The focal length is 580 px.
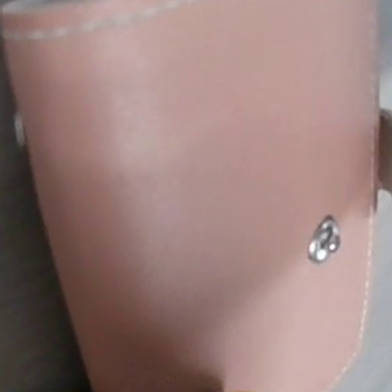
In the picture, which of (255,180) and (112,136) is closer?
(112,136)

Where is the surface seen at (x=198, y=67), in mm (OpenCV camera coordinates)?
(0, -16, 69)

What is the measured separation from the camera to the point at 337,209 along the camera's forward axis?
107mm

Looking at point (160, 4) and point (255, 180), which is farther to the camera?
point (255, 180)

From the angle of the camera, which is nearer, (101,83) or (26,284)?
(101,83)

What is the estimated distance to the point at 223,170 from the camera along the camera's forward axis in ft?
0.254

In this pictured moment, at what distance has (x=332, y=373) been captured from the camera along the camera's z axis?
131mm

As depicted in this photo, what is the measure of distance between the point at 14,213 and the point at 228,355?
1.62 inches

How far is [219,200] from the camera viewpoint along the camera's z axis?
79 millimetres

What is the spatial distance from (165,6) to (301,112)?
1.32 inches

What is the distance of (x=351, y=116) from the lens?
0.103 meters

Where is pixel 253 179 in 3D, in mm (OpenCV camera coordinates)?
(8, -2, 83)

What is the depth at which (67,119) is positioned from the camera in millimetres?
62

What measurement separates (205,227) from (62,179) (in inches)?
0.85

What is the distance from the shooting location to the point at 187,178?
0.073 meters

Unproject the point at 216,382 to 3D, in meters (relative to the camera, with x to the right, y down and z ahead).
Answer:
(0.004, 0.031, 0.091)

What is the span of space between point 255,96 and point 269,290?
34 millimetres

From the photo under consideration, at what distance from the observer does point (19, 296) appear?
0.082 metres

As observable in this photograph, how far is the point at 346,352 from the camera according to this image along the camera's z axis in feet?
0.440
